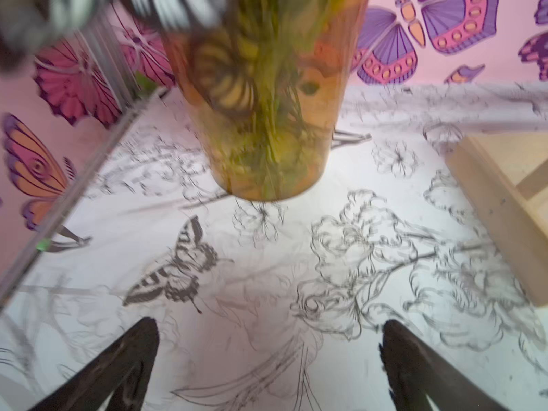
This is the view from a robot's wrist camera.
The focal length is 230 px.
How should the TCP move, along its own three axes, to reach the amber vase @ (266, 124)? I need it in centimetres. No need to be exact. 0 centimeters to the left, 6 centimeters up and 12 centimeters forward
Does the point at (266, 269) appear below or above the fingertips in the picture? above
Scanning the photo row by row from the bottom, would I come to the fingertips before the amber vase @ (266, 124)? yes
